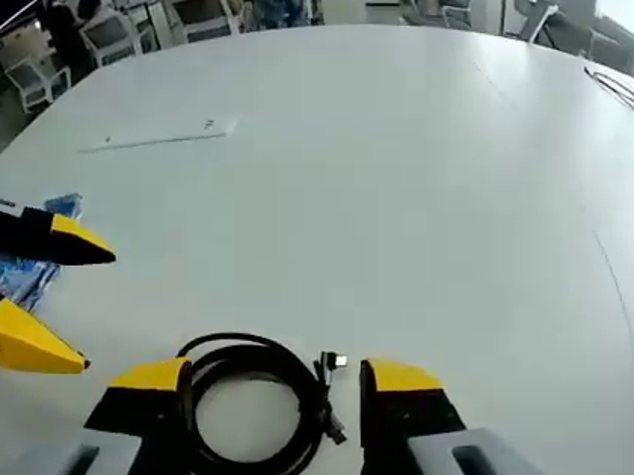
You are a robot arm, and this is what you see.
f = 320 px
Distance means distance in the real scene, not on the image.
How far do you reckon the spot at pixel x=323, y=177 is from the spot at pixel x=145, y=358? Reply in plain English. Straight-line distance, the spot at pixel x=323, y=177 to the spot at pixel x=145, y=358: 9.7 inches.
8.6 inches — is the spot at pixel x=323, y=177 closer than that to the camera? No
Which would the camera see as farther away: the spot at pixel x=341, y=334 or the spot at pixel x=379, y=234? Reply in plain English. Comparing how far the spot at pixel x=341, y=334 and the spot at pixel x=379, y=234 are from the camera, the farther is the spot at pixel x=379, y=234.
What is the distance between the camera and the spot at pixel x=33, y=49? Reply in plain English. From where the picture was taken, the spot at pixel x=33, y=49 is about 107.8 inches away.
